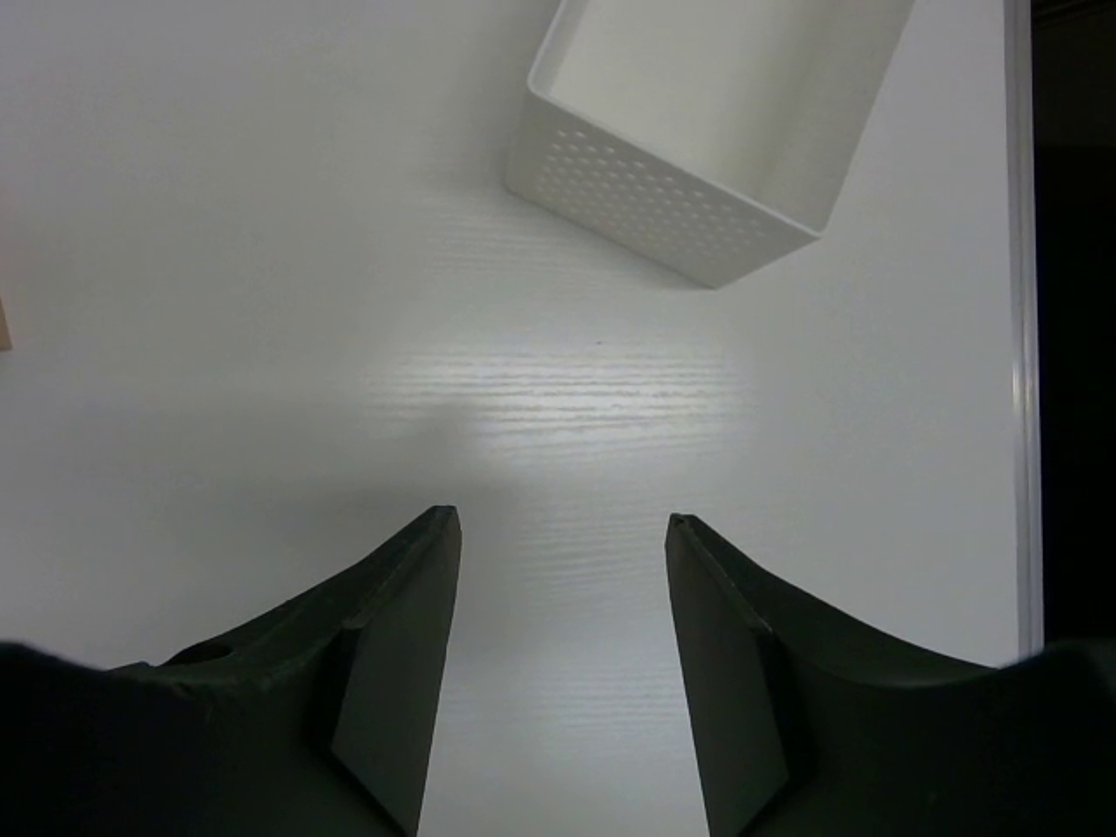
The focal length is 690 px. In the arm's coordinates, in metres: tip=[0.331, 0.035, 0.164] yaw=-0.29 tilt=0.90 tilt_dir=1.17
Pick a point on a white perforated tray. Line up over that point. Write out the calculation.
White perforated tray: pixel (691, 129)
Where the gripper would land: (507, 486)
Gap right in the image ≈ 0.091 m
Gap up in the image ≈ 0.176 m
Image right, in the arm's axes = (cos(yaw), sin(yaw)) = (cos(-0.29), sin(-0.29)) = (0.958, -0.286)
Image up, in the arm's axes = (-sin(yaw), cos(yaw)) = (0.286, 0.958)
Move = gap right × image right + gap up × image up = 0.091 × (0.958, -0.286) + 0.176 × (0.286, 0.958) = (0.138, 0.143) m
Target = tip + move = (0.331, 0.035) + (0.138, 0.143) = (0.469, 0.178) m
Distance to move = √(0.138² + 0.143²) = 0.199 m
Already lined up (within 0.02 m)? 0.199 ≥ 0.02, so no
